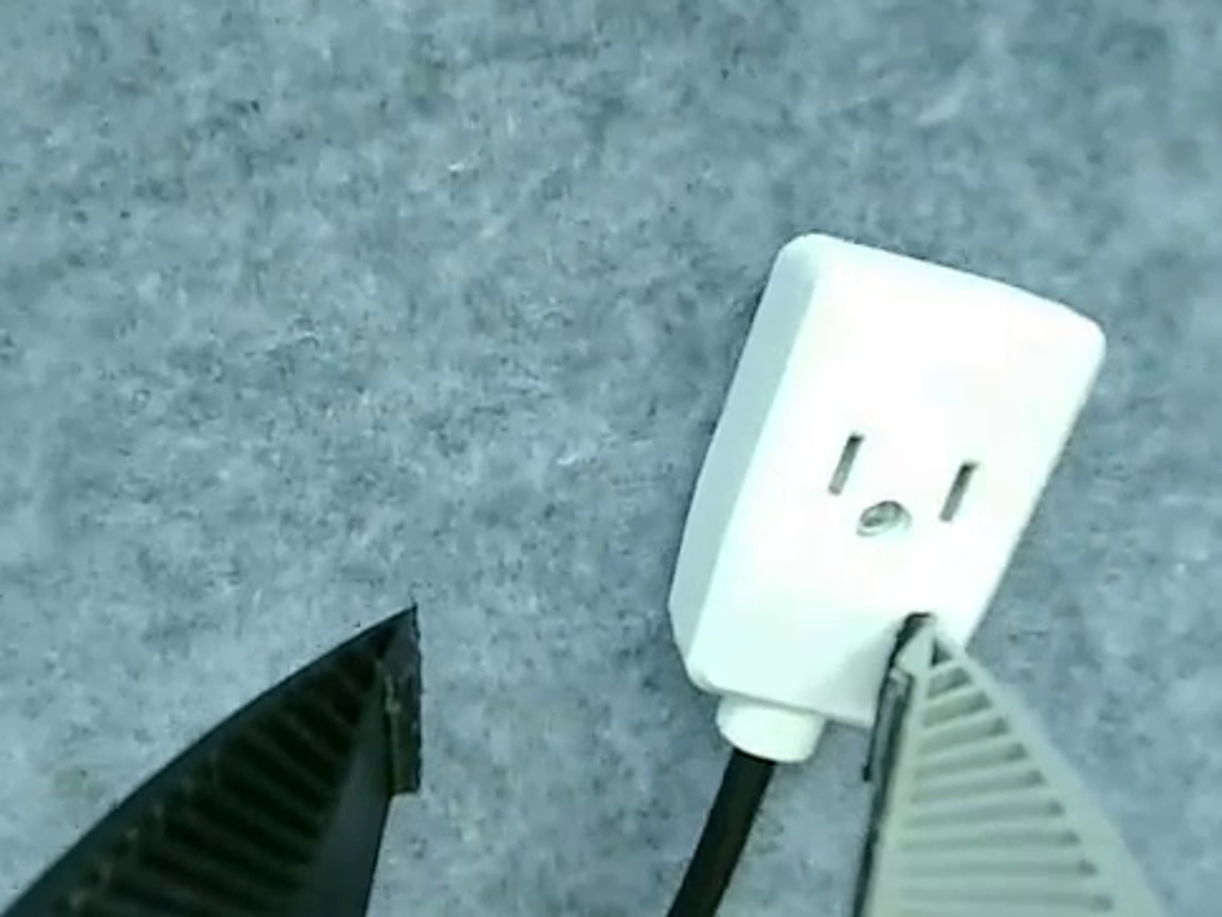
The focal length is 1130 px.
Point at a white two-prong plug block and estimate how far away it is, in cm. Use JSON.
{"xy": [910, 391], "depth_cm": 11.5}
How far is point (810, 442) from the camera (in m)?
0.118
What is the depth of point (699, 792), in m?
0.147
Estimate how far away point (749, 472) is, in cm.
12.0
